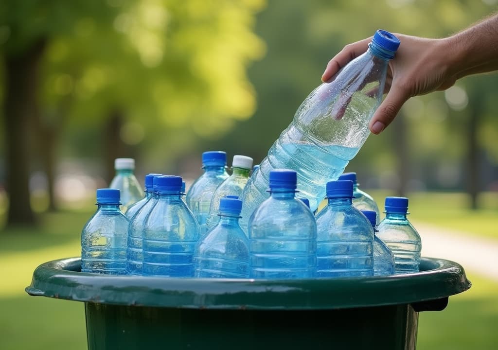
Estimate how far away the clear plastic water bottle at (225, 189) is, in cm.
240.8
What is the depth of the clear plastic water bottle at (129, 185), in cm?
313.9
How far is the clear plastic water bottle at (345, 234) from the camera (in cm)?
198.6
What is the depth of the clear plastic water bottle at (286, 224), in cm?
189.8
